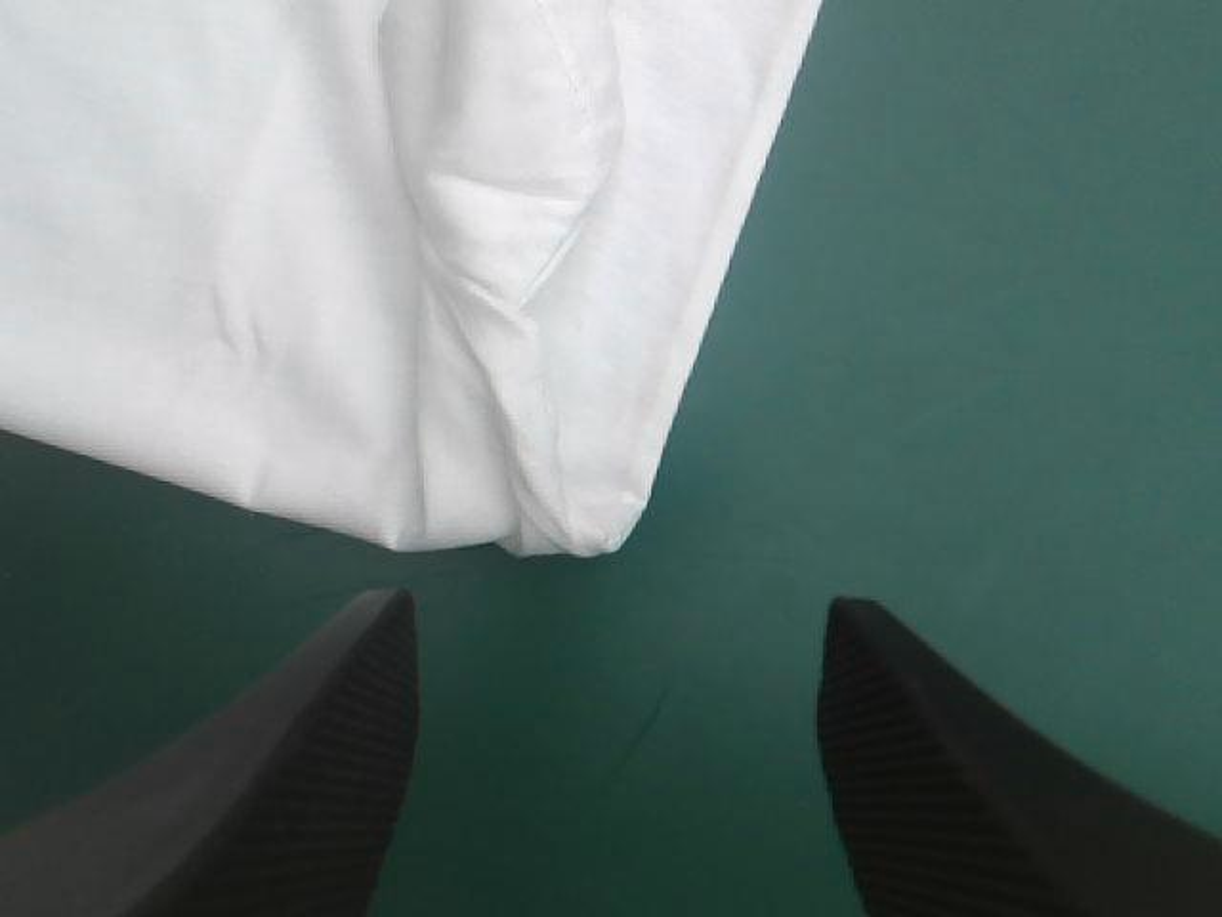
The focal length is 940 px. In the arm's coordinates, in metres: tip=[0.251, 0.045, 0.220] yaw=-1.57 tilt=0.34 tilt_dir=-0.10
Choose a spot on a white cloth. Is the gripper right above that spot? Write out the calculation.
White cloth: at (367, 268)
Where the gripper would land: (594, 523)
Error right in the image ≈ -0.061 m
Error up in the image ≈ 0.066 m
Image right, in the arm's axes = (cos(yaw), sin(yaw)) = (cos(-1.57), sin(-1.57)) = (0.001, -1.000)
Image up, in the arm's axes = (-sin(yaw), cos(yaw)) = (1.000, 0.001)
Move = error right × image right + error up × image up = -0.061 × (0.001, -1.000) + 0.066 × (1.000, 0.001) = (0.066, 0.061) m
New position = tip + move = (0.251, 0.045) + (0.066, 0.061) = (0.317, 0.106) m
Distance to move = √(0.066² + 0.061²) = 0.090 m
Lined up (within 0.02 m)? 0.090 ≥ 0.02, so no
